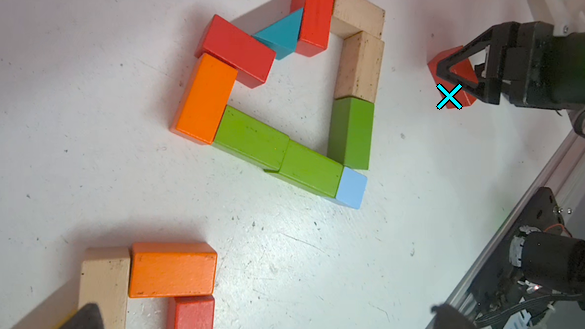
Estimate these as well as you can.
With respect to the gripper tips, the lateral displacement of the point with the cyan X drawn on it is 0.22 metres to the right.
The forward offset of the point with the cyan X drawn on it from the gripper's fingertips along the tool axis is 0.31 metres.
